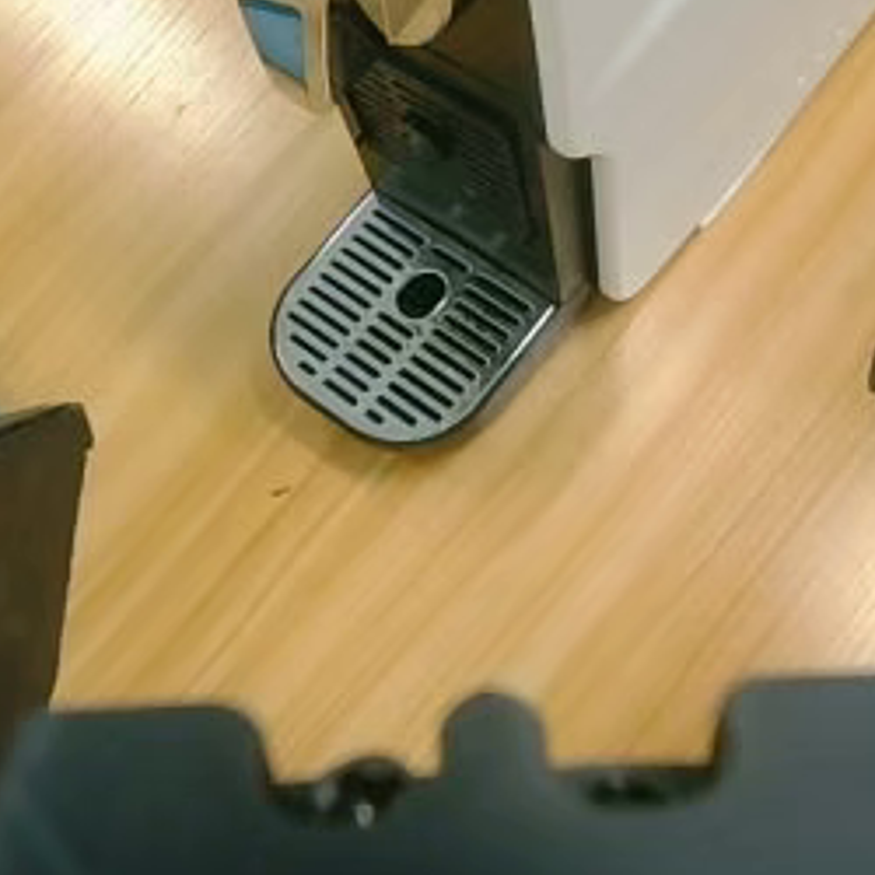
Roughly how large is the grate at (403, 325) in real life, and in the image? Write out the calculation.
Actual size ≈ 7.5 cm
Endpoints: (333, 418), (464, 245)
Size in pixels = √((464 − 333)² + (418 − 245)²) = 217 px
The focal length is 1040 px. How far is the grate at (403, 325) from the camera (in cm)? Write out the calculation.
Depth = focal length × actual size ÷ size in pixels = 1040 × 7.5 ÷ 217 = 35.9 cm
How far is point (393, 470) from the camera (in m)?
0.36
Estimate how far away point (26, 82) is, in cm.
43.9
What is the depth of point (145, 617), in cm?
35.7
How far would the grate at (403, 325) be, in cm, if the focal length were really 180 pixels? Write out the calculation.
Depth = focal length × actual size ÷ size in pixels = 180 × 7.5 ÷ 217 = 6.2 cm
